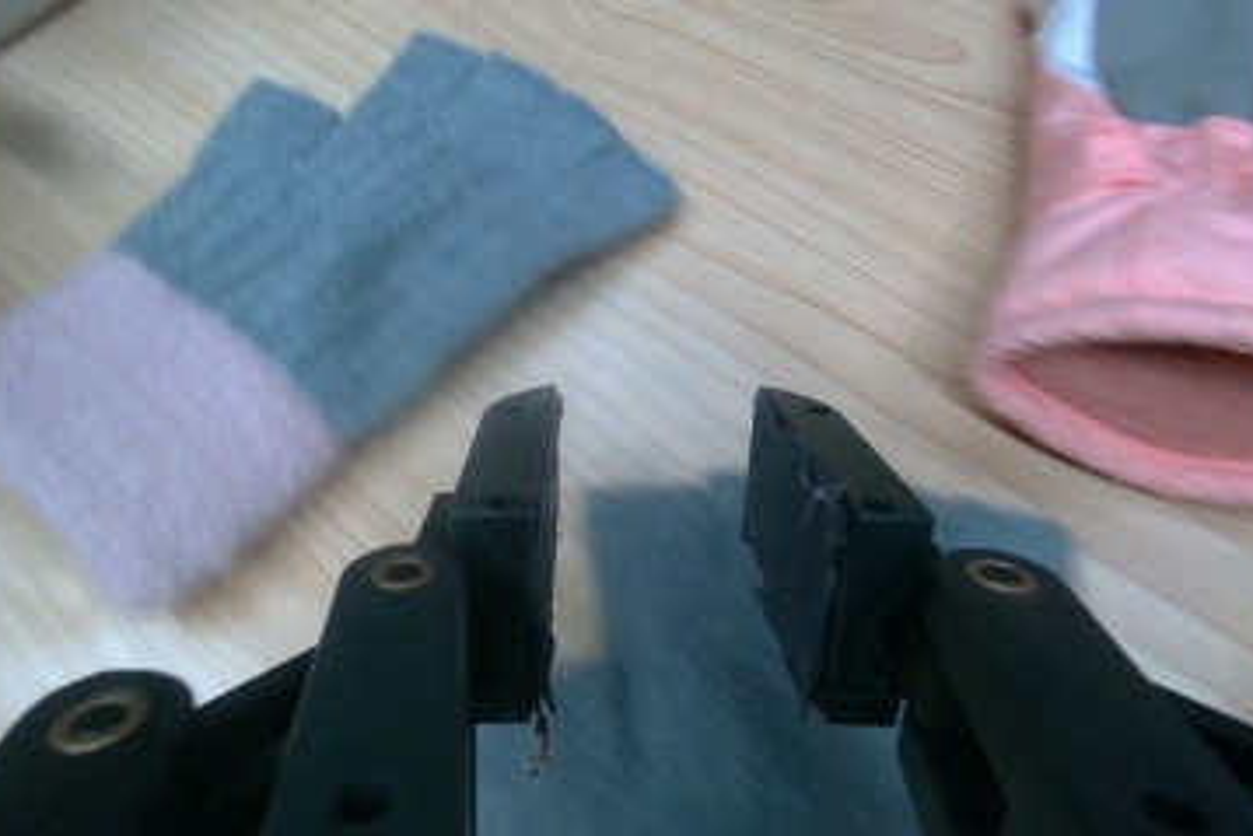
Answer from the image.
- would the pale pink cuff near (x=113, y=400) be more than 1.3 inches across
(a) No
(b) Yes
- (b) Yes
- From the camera, how far is the pale pink cuff near (x=113, y=400)?
(a) 6.1 inches
(b) 3.9 inches
- (a) 6.1 inches
